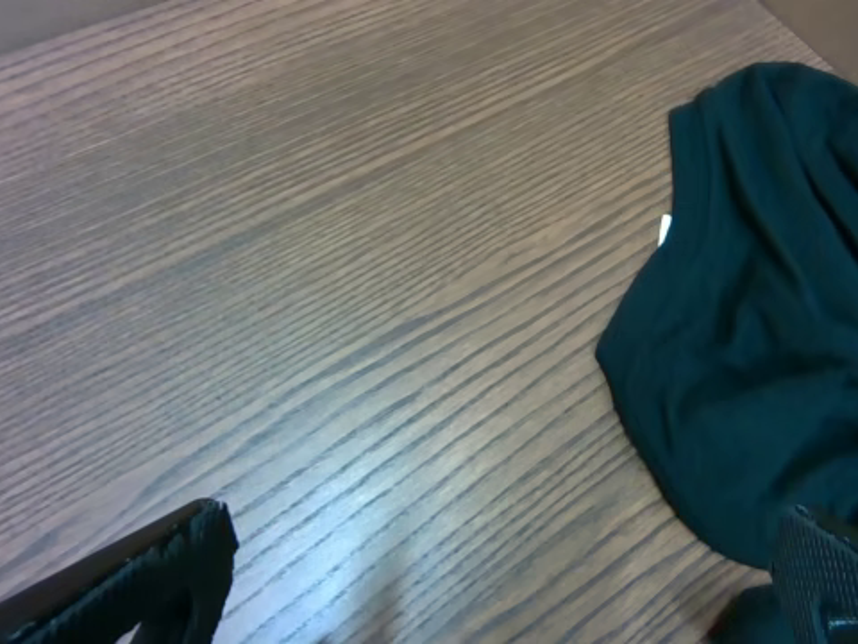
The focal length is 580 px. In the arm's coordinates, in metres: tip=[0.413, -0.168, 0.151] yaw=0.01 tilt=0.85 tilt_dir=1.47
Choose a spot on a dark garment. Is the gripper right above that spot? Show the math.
Dark garment: pixel (839, 346)
Spot straight below the gripper: (455, 555)
Gap right in the picture: about 0.178 m
Gap up in the picture: about 0.093 m
Picture right, in the arm's axes = (cos(yaw), sin(yaw)) = (cos(0.01), sin(0.01)) = (1.000, 0.010)
Picture up, in the arm's axes = (-sin(yaw), cos(yaw)) = (-0.010, 1.000)
Move = gap right * picture right + gap up * picture up = 0.178 * (1.000, 0.010) + 0.093 * (-0.010, 1.000) = (0.177, 0.095) m
Goal = tip + move = (0.413, -0.168) + (0.177, 0.095) = (0.590, -0.073) m
Distance to move = sqrt(0.177^2 + 0.095^2) = 0.201 m
Lined up (within 0.02 m)? 0.201 >= 0.02, so no
